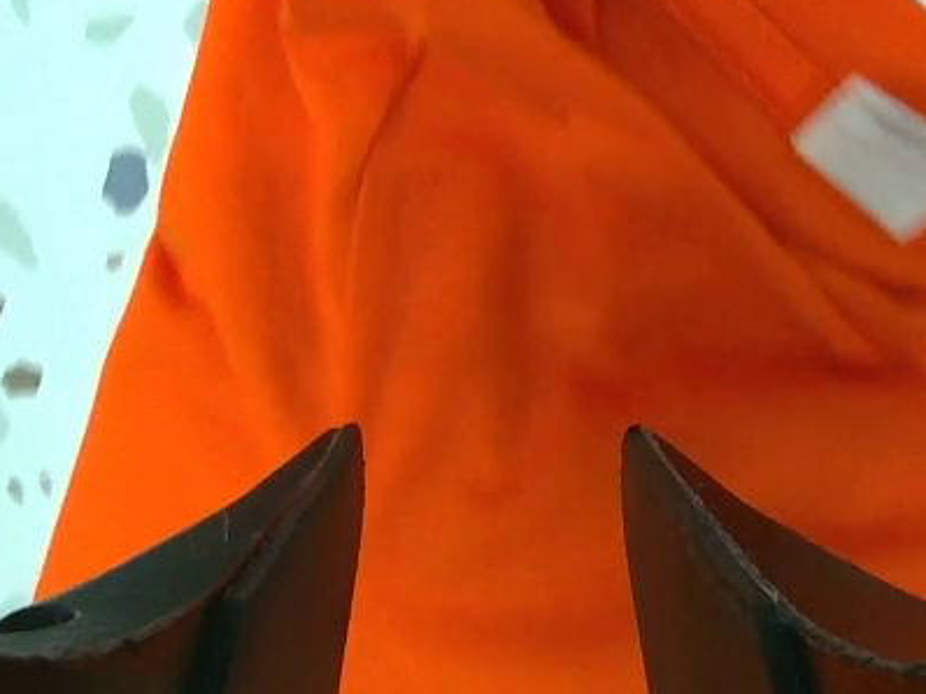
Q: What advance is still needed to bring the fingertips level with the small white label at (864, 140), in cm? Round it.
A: Around 5 cm forward.
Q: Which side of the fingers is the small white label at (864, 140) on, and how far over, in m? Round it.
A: That's 0.07 m to the right.
